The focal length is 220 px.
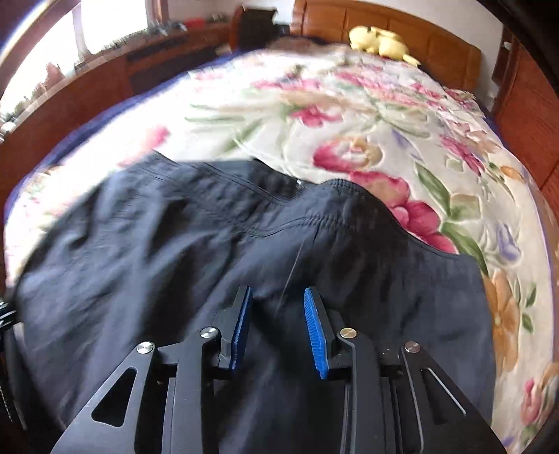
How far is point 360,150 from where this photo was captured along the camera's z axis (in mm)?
292

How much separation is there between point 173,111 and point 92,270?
420 mm

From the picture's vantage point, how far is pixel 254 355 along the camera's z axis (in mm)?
103

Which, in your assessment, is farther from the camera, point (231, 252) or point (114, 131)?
point (114, 131)

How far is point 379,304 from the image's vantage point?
0.423 ft

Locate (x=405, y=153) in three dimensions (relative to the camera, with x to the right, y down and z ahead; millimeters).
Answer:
(210, -134, 297)

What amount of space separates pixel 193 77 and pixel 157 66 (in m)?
0.677

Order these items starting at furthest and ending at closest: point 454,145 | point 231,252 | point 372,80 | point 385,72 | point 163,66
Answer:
point 163,66
point 385,72
point 372,80
point 454,145
point 231,252

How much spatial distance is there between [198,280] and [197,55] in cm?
166.9

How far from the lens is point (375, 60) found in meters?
0.802

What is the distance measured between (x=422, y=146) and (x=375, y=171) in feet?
0.544

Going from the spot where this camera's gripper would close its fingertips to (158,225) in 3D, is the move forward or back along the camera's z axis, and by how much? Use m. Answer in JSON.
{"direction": "forward", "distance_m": 0.028}

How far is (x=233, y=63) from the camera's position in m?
0.700

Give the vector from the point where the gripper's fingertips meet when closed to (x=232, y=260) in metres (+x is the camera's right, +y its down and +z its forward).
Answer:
(-0.030, -0.020, 0.012)

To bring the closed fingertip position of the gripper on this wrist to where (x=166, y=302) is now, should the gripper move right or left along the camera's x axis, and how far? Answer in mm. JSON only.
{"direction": "left", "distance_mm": 72}

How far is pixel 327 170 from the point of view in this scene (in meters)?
0.268

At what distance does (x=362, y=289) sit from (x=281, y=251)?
0.188 ft

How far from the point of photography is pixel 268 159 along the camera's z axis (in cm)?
28.2

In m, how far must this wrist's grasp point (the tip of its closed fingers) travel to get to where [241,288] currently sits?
0.031

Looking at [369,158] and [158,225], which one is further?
[369,158]

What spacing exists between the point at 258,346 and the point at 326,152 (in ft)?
0.870

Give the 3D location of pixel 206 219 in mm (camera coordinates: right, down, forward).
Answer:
(-55, -12, 165)

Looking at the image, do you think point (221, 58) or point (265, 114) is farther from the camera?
point (221, 58)

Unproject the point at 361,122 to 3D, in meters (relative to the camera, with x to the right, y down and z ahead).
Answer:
(0.157, -0.212, 0.350)

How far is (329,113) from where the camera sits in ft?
1.217

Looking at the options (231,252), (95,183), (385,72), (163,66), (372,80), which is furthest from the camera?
(163,66)

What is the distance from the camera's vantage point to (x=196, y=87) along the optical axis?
1.720ft
